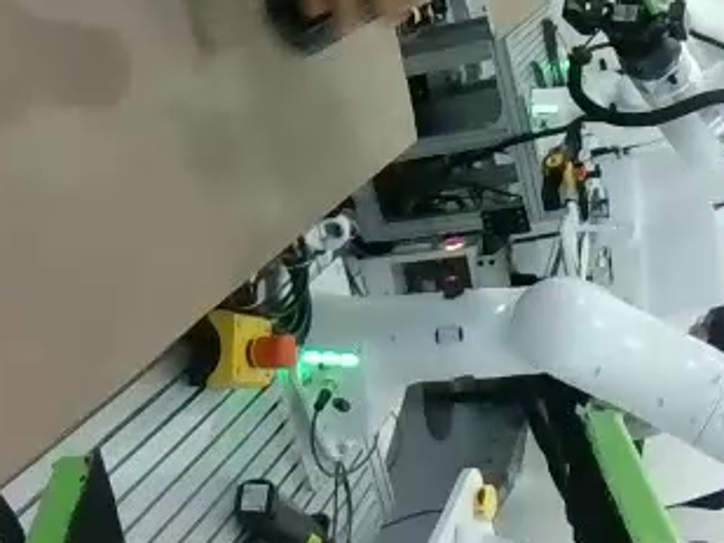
| extra camera distance pixel (x=486, y=146) compared to pixel (x=338, y=179) (centimeters) | 184 |
| closest to lens, pixel (x=415, y=148) or pixel (x=331, y=532) | pixel (x=331, y=532) |
| pixel (x=331, y=532) to pixel (x=486, y=146) straight line (centimeters) | 189 |
| pixel (x=338, y=179) to pixel (x=408, y=314) straight line (centimeters) | 20 |
| pixel (x=408, y=314) depth from viewpoint (centimeters) | 103 |
| pixel (x=294, y=403) ↔ pixel (x=507, y=33) distance (centimeters) | 184 |
